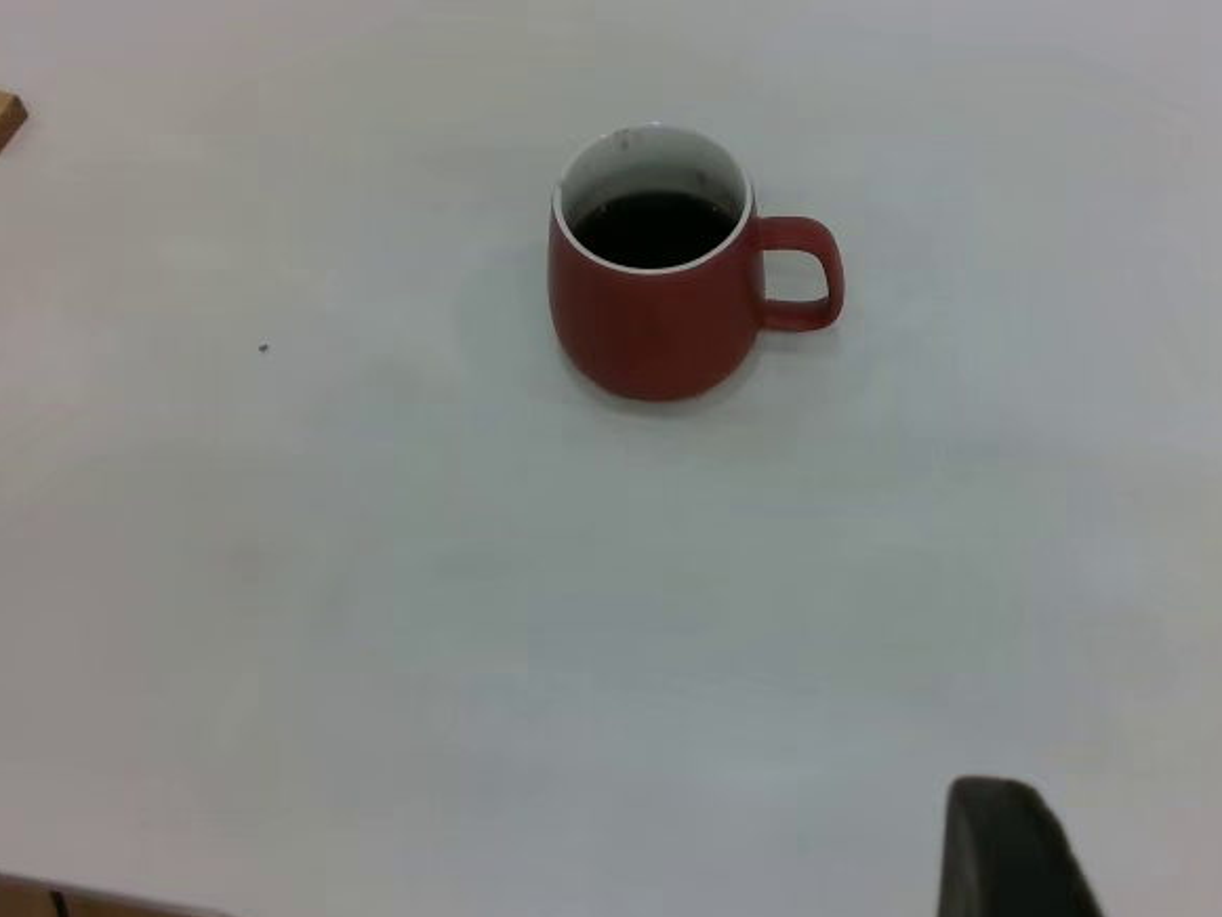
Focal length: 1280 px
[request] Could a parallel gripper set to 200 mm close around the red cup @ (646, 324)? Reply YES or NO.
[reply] YES
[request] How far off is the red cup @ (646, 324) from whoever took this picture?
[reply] 0.515 m
